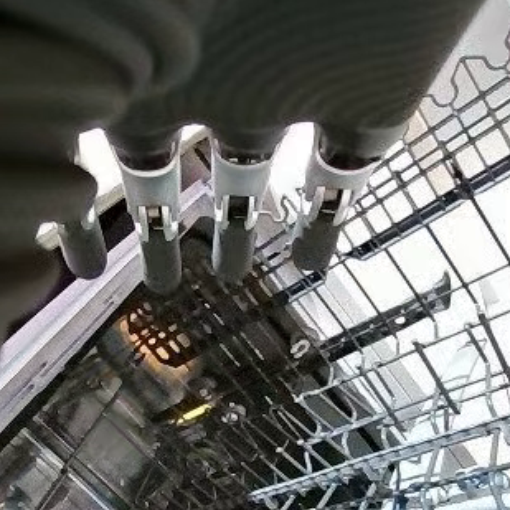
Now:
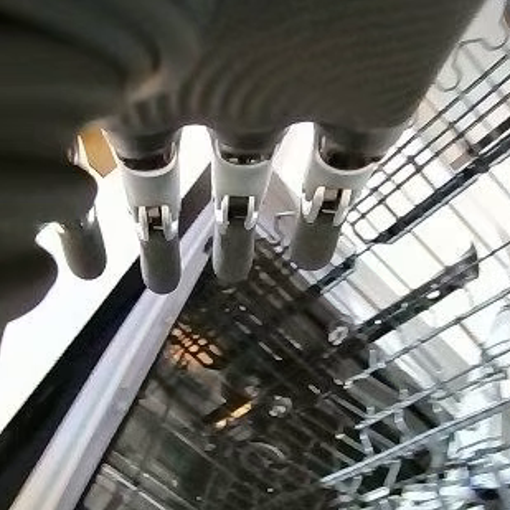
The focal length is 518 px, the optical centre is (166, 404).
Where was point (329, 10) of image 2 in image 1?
on the gripper
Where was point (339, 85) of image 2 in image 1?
on the gripper
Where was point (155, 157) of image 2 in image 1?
on the gripper
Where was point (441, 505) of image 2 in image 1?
out of view
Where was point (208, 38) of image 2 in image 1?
on the gripper
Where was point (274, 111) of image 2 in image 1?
on the gripper
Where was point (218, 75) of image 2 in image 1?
on the gripper
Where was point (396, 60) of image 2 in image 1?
on the gripper
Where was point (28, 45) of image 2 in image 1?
on the gripper
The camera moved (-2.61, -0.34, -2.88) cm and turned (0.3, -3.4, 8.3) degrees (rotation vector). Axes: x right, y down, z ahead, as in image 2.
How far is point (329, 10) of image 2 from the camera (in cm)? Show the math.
Same point in image 1: it moves with the camera, so can't triangulate
Depth ≈ 6.5 cm
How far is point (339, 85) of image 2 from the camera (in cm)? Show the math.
Same point in image 1: it moves with the camera, so can't triangulate
Depth ≈ 7.8 cm
